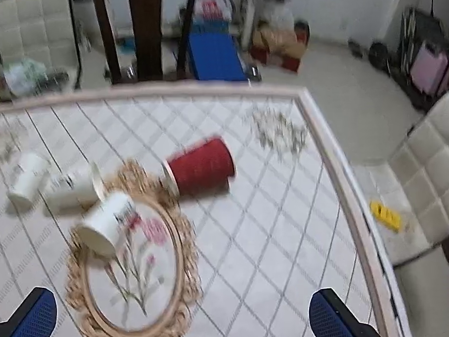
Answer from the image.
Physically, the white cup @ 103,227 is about 102 mm in length.
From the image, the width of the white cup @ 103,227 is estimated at 64 mm.
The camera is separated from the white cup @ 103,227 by 436 mm.
